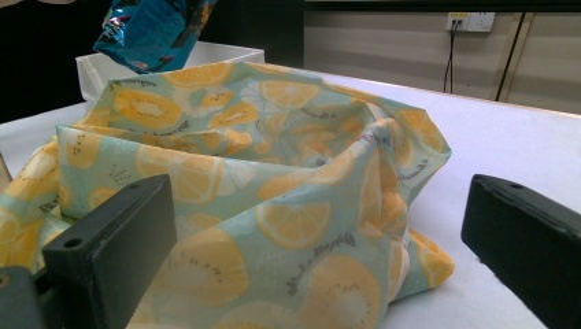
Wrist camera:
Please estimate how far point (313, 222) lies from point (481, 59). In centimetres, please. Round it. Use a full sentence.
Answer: The segment joining point (313, 222) and point (481, 59) has a length of 152cm.
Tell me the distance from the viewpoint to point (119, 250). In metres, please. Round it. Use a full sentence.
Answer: The range from the camera to point (119, 250) is 0.06m.
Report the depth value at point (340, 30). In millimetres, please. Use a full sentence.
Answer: Seen from the camera, point (340, 30) lies at a depth of 1612mm.
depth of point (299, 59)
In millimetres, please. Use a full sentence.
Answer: The camera sees point (299, 59) at a depth of 1554mm.
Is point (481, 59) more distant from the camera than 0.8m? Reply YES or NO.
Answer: YES
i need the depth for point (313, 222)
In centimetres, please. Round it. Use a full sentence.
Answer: Measured from the camera, point (313, 222) is 13cm away.
